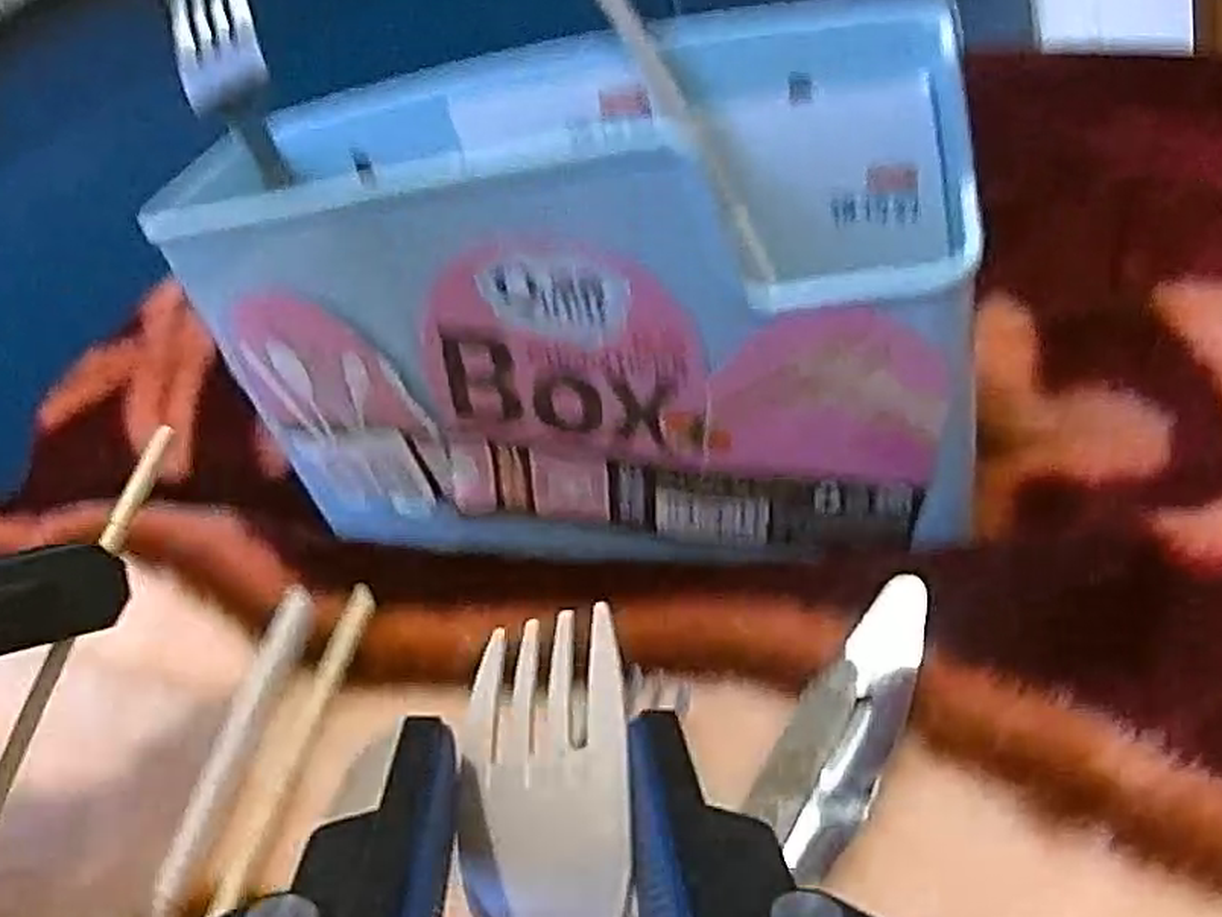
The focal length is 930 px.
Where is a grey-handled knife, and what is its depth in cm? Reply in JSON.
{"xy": [819, 777], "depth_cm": 16.5}
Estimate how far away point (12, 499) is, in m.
0.368
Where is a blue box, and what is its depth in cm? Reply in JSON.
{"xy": [499, 332], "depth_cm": 19.3}
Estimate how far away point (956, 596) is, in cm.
18.6
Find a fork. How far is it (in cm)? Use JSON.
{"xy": [221, 63], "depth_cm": 23.3}
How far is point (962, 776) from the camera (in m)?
0.158
